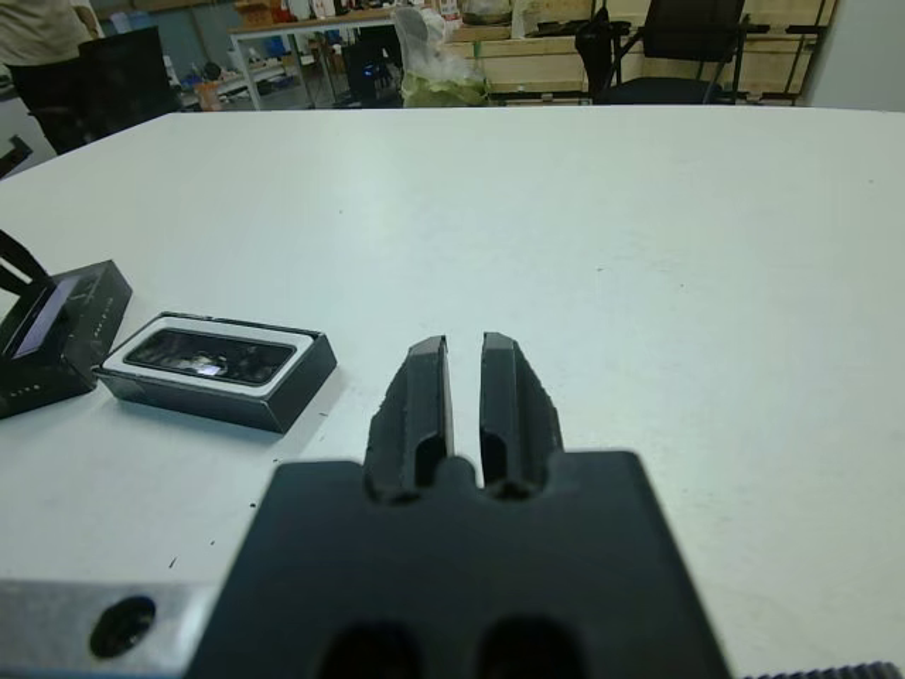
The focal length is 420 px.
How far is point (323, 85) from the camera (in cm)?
361.3
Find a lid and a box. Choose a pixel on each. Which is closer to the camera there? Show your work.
Lid: pixel (50, 333), depth ≈ 22.3 cm
Box: pixel (226, 396), depth ≈ 18.1 cm
Depths: 18.1 < 22.3
Closer: box
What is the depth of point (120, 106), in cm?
169.6
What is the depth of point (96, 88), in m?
1.604
